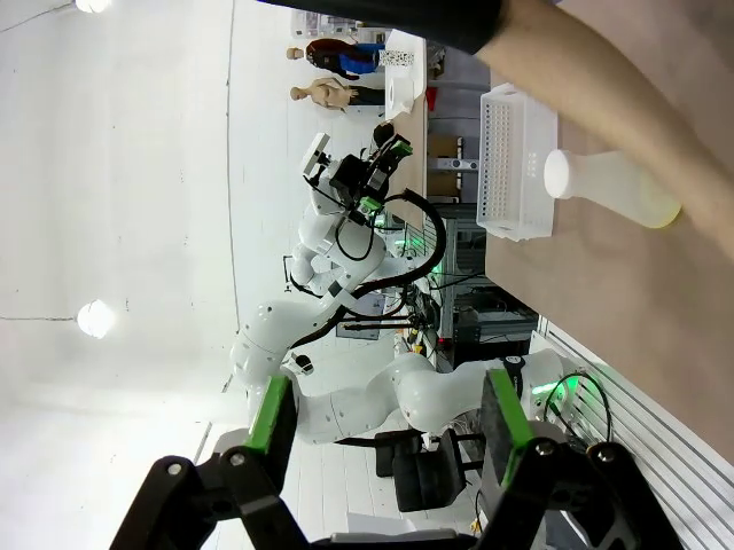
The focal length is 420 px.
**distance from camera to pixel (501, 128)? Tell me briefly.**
Maybe 2.7 feet.

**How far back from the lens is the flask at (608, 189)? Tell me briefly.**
Somewhere near 1.0 feet.

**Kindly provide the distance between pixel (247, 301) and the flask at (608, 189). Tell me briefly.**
Best guess: 15.0 feet.

